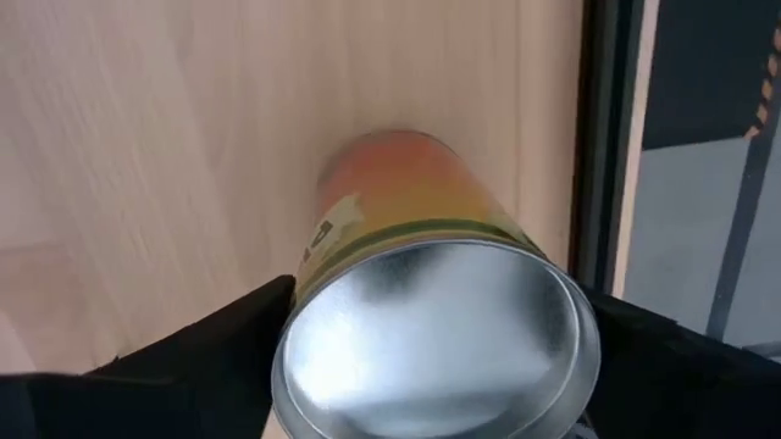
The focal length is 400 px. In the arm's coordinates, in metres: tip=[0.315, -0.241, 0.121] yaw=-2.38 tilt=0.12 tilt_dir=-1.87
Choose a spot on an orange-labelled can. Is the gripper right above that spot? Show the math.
Orange-labelled can: pixel (433, 299)
Spot straight below the gripper: (425, 288)
Error right in the image ≈ -0.003 m
Error up in the image ≈ 0.010 m (as if seen from straight overhead; perspective puts the point's pixel below the landing spot)
Image right, in the arm's axes = (cos(yaw), sin(yaw)) = (cos(-2.38), sin(-2.38)) = (-0.724, -0.690)
Image up, in the arm's axes = (-sin(yaw), cos(yaw)) = (0.690, -0.724)
Move = error right × image right + error up × image up = -0.003 × (-0.724, -0.690) + 0.010 × (0.690, -0.724) = (0.009, -0.005) m
Goal = tip + move = (0.315, -0.241) + (0.009, -0.005) = (0.324, -0.246) m
Length of the move = √(0.009² + (-0.005)²) = 0.010 m
Lined up (within 0.02 m)? 0.010 < 0.02, so yes
